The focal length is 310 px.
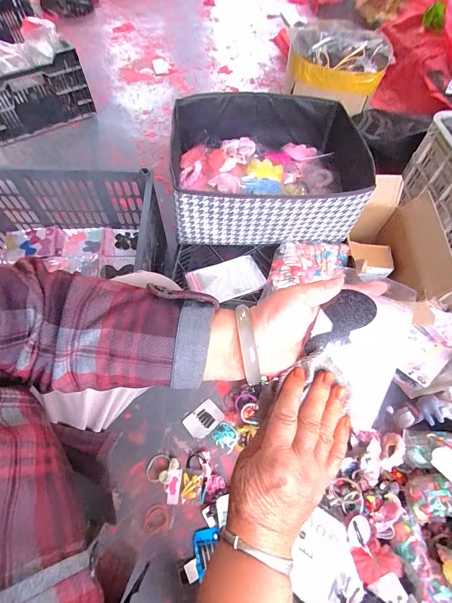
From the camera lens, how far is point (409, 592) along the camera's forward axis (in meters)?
0.57

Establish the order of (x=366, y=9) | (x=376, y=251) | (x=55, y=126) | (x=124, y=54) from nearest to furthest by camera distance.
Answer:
1. (x=376, y=251)
2. (x=55, y=126)
3. (x=366, y=9)
4. (x=124, y=54)

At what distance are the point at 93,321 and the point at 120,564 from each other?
247mm

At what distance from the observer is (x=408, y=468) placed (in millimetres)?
687

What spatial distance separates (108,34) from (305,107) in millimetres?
1541

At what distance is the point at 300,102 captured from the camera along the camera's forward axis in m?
0.75

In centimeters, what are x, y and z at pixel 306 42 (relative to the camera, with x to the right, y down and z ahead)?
(27.6, -88.5, 104.7)

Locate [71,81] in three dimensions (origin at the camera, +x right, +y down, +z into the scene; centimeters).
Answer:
(-59.9, -85.4, 119.0)

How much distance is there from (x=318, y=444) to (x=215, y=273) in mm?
528

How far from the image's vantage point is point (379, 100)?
1.38 m

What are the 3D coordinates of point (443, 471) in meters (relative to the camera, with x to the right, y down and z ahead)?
(0.450, 0.352, 0.633)

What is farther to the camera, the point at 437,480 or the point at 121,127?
the point at 121,127

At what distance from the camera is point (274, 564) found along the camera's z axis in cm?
23.8

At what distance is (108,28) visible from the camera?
1641 mm

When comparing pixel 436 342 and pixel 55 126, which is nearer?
pixel 436 342

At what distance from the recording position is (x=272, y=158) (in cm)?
77.6

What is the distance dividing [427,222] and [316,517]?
0.72 m

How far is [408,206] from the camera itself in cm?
80.7

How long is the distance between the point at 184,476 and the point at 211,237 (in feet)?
1.79

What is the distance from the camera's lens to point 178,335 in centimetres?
26.7

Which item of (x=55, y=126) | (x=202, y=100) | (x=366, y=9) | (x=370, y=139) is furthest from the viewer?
(x=366, y=9)

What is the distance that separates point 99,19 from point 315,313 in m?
2.31

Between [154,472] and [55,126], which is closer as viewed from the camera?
[154,472]
